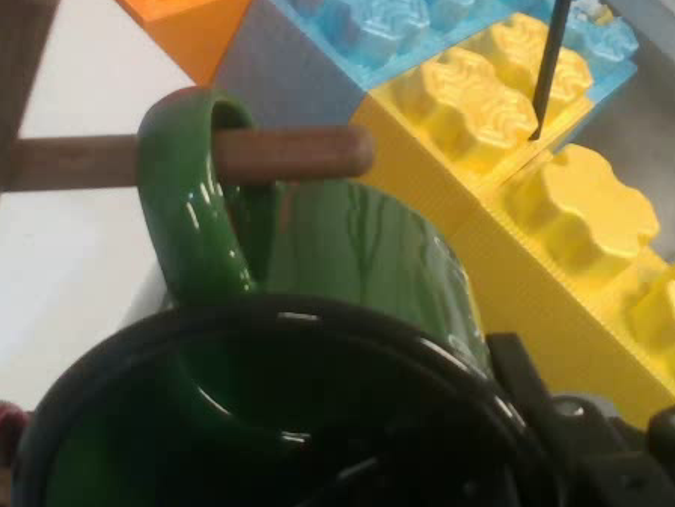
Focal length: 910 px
Q1. Distance from camera: which is greater, the spot at (528, 17) or the spot at (642, 293)?
A1. the spot at (528, 17)

Q2. Need the closer of the spot at (9, 448) and the spot at (502, 124) to the camera.
A2. the spot at (9, 448)

Q3. Checking: how far is the spot at (528, 17) from the spot at (416, 145)?
A3. 12.1 in

Q4. Could you work out the distance between the spot at (271, 74) and the spot at (9, 448)?
A4. 30.4 in

Q5. Given 18 in, is the spot at (416, 145) nearer the camera than that? (yes/no)
A5. no

